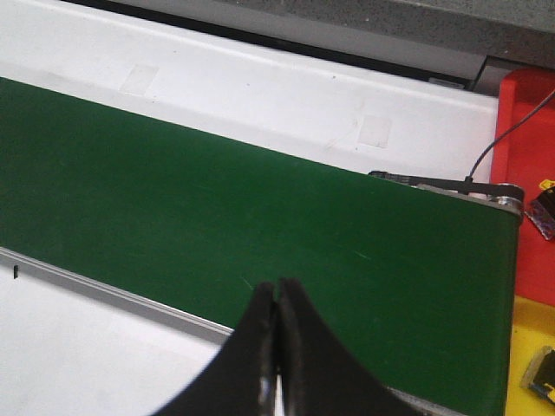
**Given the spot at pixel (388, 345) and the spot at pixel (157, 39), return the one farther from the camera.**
the spot at pixel (157, 39)

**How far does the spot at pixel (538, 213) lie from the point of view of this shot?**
roughly 37.3 cm

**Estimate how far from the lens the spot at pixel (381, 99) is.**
roughly 47.3 cm

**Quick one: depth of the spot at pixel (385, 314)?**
roughly 27.9 cm

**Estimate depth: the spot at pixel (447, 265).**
roughly 29.5 cm

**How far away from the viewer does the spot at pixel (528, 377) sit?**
roughly 30.7 cm

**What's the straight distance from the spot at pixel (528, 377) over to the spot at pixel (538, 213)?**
roughly 14.0 cm

